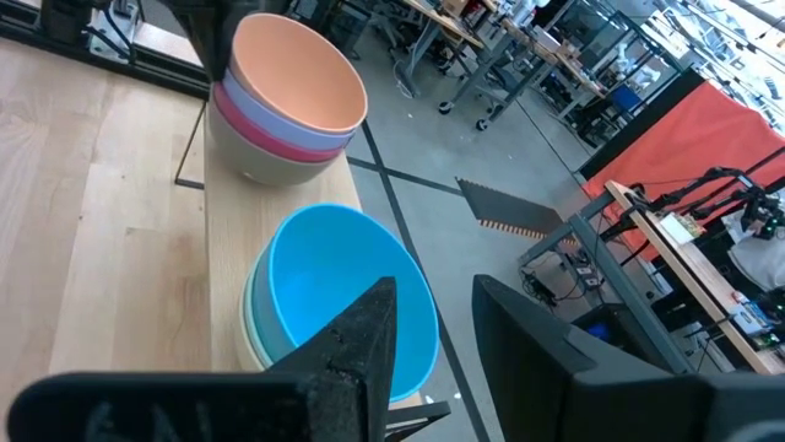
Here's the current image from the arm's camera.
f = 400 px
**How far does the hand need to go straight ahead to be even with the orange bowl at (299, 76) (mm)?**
Roughly 373 millimeters ahead of the tips.

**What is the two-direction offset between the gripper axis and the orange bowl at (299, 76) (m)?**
In the tool frame, pointing the fingers straight at the orange bowl at (299, 76) calls for a shift of 0.114 meters to the left and 0.054 meters up.

